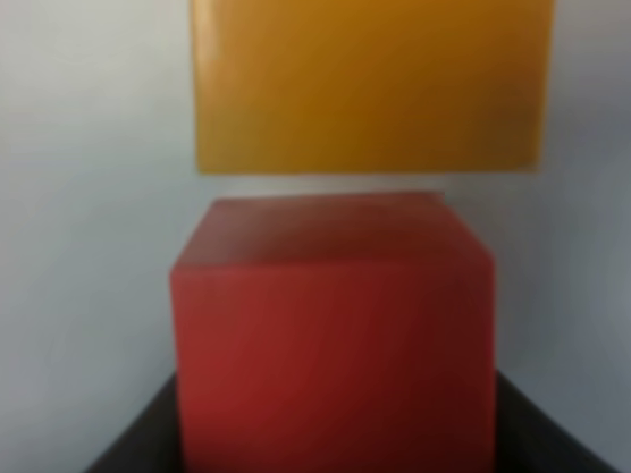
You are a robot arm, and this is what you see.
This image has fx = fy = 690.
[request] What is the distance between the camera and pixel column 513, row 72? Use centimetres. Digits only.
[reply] 11.4
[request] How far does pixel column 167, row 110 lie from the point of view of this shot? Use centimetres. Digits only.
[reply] 11.2
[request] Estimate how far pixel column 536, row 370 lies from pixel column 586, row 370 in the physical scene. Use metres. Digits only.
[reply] 0.009
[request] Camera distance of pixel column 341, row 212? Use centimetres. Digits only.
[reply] 11.2
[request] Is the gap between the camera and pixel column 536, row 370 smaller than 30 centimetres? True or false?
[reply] True
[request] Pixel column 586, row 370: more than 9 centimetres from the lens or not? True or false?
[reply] True
